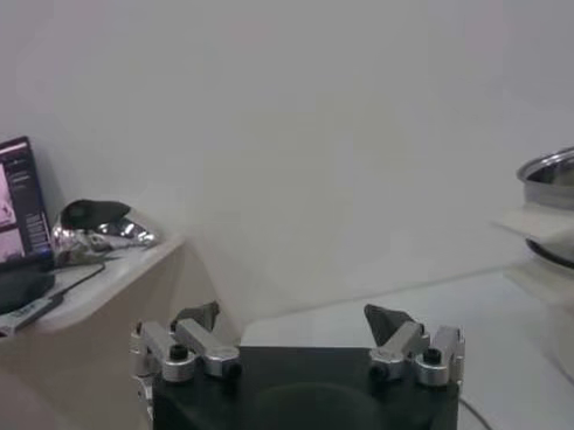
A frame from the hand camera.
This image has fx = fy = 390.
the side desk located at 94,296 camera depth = 454 millimeters
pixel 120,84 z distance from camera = 703 millimeters
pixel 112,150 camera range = 730 millimeters
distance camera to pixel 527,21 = 621 millimeters
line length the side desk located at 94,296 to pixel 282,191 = 371 millimeters
